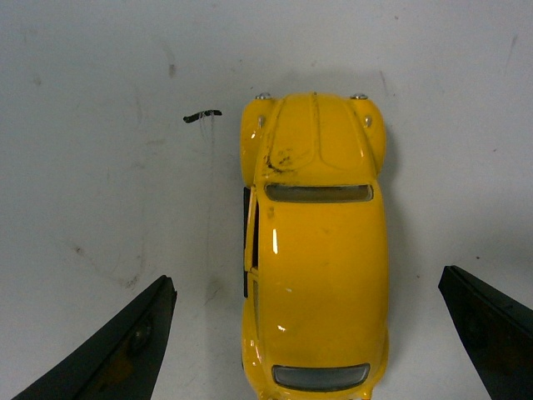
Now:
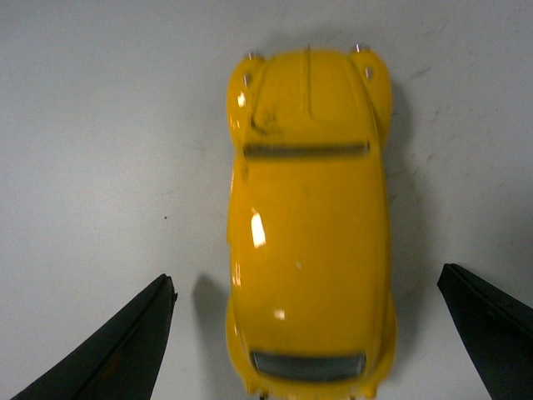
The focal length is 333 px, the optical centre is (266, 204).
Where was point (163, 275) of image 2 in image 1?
on the gripper
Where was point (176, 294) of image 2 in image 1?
on the gripper
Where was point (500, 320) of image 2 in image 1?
on the gripper
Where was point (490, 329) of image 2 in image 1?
on the gripper
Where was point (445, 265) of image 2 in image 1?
on the gripper
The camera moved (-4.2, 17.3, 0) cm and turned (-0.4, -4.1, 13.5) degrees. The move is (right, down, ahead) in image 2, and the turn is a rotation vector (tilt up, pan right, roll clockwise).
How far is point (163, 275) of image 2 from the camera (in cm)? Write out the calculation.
In image 1: it moves with the camera, so can't triangulate
Depth by eye ≈ 9.7 cm
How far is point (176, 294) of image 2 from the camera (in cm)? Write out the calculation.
In image 1: it moves with the camera, so can't triangulate
Depth by eye ≈ 10.6 cm
